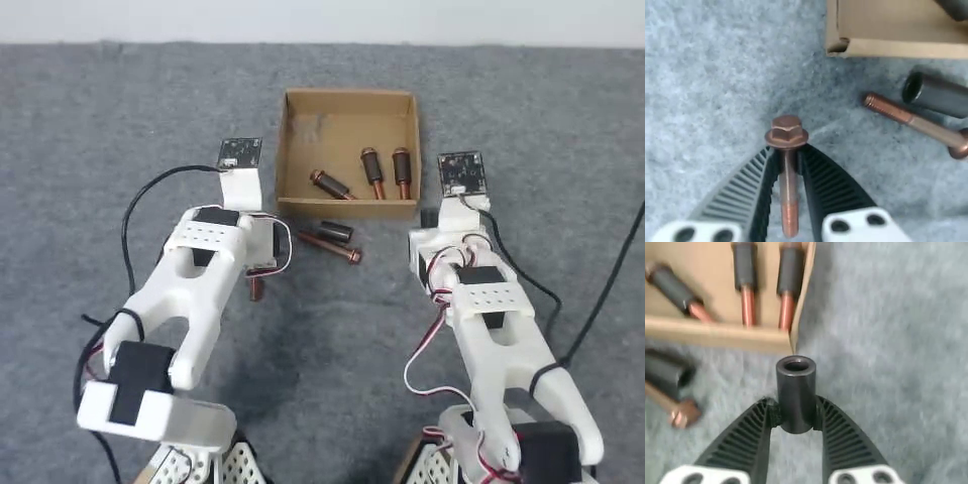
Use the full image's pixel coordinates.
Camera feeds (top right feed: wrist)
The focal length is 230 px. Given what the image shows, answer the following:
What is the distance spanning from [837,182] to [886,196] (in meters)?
0.064

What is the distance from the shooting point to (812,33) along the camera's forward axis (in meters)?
0.125

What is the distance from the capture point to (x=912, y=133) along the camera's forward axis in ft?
0.451

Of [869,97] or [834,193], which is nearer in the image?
[834,193]

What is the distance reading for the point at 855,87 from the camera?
5.12 inches

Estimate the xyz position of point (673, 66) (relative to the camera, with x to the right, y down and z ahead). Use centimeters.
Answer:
(-7.3, -3.2, 12.6)

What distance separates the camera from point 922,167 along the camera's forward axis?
0.142m

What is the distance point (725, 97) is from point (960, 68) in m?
0.135

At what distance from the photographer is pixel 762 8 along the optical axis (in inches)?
4.78

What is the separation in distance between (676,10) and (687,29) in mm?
10

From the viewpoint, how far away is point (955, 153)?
0.137m

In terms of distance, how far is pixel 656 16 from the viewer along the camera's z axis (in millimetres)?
120

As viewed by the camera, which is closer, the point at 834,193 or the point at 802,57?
the point at 834,193

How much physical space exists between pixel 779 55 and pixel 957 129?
11.6cm

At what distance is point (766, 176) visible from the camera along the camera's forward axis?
101 millimetres

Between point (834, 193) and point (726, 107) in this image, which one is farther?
point (726, 107)

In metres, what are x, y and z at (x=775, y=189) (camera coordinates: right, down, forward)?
(-0.018, 0.039, 0.137)

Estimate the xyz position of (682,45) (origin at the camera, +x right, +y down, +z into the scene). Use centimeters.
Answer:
(-6.7, -4.3, 12.4)

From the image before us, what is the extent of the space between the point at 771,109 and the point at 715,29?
2.03 inches

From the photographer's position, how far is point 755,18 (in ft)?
0.403
